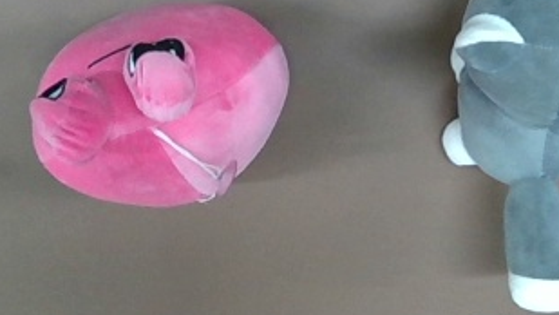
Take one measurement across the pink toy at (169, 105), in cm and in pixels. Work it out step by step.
True size: about 16.8 cm
Opposite edges: (31, 105), (283, 105)
Size in the image = 283 - 31 = 252 px
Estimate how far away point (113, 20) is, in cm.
53.6
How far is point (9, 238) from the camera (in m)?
0.623
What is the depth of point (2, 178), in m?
0.612
